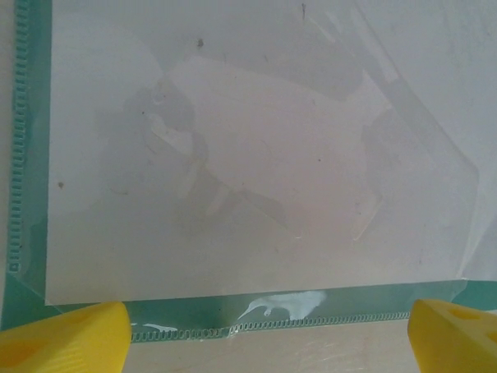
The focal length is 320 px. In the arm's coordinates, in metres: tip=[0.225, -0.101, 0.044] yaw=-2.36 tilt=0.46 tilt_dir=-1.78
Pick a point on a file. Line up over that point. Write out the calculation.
File: pixel (263, 164)
Going straight down, the gripper lands at: (238, 276)
Gap right in the picture ≈ 0.010 m
Gap up in the picture ≈ 0.041 m
Picture right, in the arm's axes = (cos(yaw), sin(yaw)) = (cos(-2.36), sin(-2.36)) = (-0.710, -0.704)
Picture up, in the arm's axes = (-sin(yaw), cos(yaw)) = (0.704, -0.710)
Move = gap right · picture right + gap up · picture up = 0.010 · (-0.710, -0.704) + 0.041 · (0.704, -0.710) = (0.022, -0.036) m
Target = tip + move = (0.225, -0.101) + (0.022, -0.036) = (0.247, -0.137) m
Distance to move = √(0.022² + (-0.036)²) = 0.042 m
Lined up already (within 0.02 m)? 0.042 ≥ 0.02, so no
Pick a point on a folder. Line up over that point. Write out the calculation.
Folder: pixel (206, 316)
Going straight down, the gripper lands at: (238, 276)
Gap right in the picture ≈ -0.013 m
Gap up in the picture ≈ -0.014 m
Picture right, in the arm's axes = (cos(yaw), sin(yaw)) = (cos(-2.36), sin(-2.36)) = (-0.710, -0.704)
Picture up, in the arm's axes = (-sin(yaw), cos(yaw)) = (0.704, -0.710)
Move = gap right · picture right + gap up · picture up = -0.013 · (-0.710, -0.704) + (-0.014) · (0.704, -0.710) = (-0.001, 0.019) m
Target = tip + move = (0.225, -0.101) + (-0.001, 0.019) = (0.224, -0.082) m
Distance to move = √((-0.001)² + 0.019²) = 0.019 m
Lined up already (within 0.02 m)? 0.019 < 0.02, so yes
